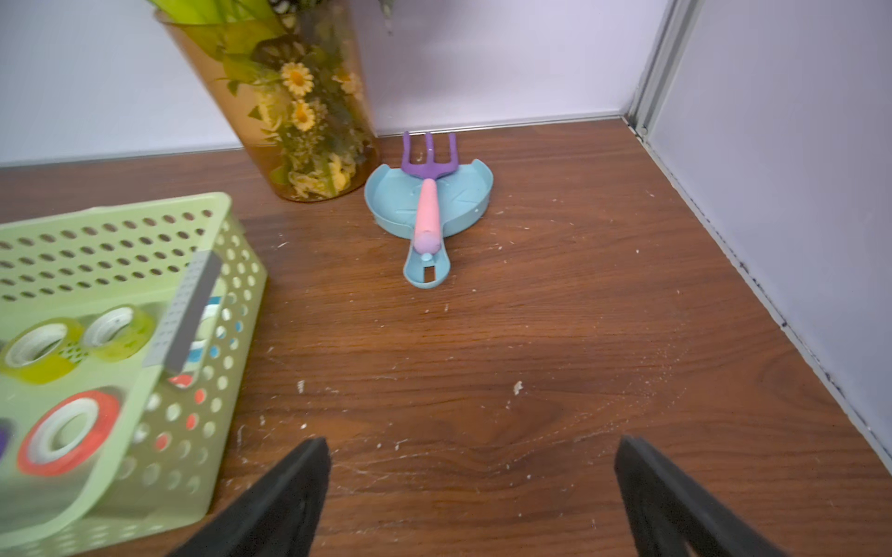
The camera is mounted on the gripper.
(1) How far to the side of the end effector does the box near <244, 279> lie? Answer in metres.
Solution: 0.178 metres to the left
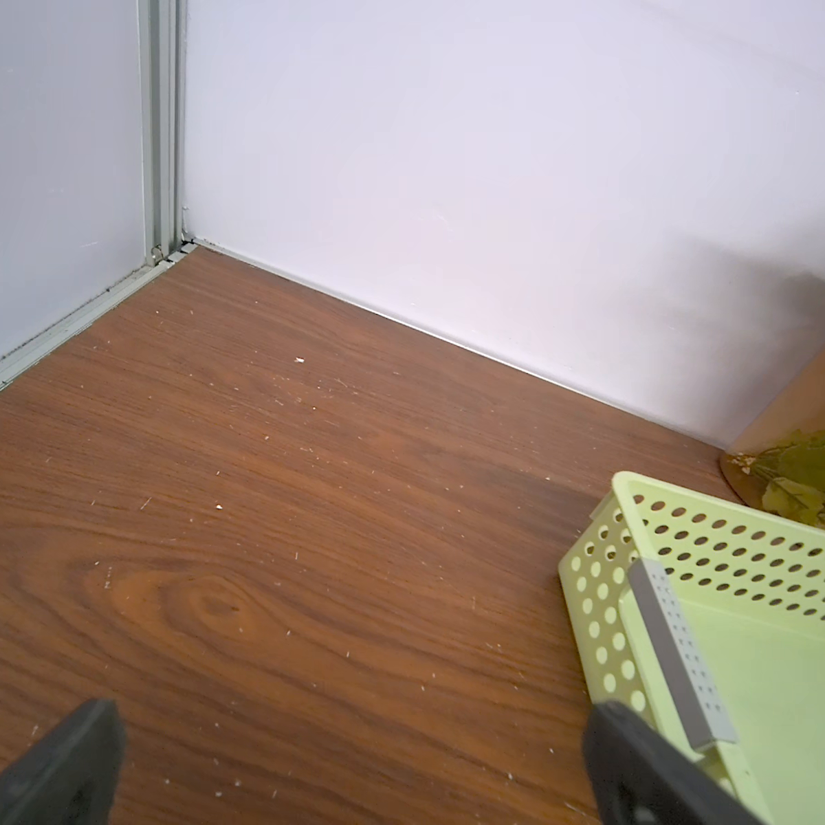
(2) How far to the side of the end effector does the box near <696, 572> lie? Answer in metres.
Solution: 0.241 metres to the right
